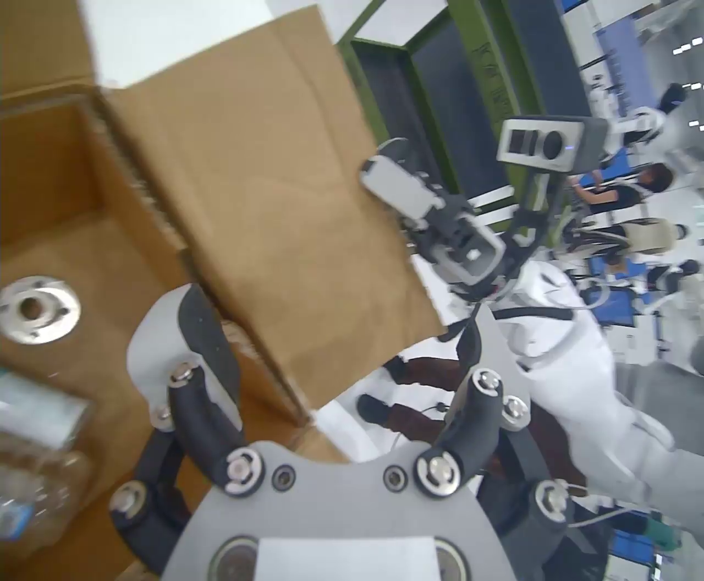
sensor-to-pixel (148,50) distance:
10.8 in
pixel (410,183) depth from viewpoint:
6.6 in
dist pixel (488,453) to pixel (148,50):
18.2 in
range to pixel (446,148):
39.0 in
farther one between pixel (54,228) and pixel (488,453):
Pixel (54,228)
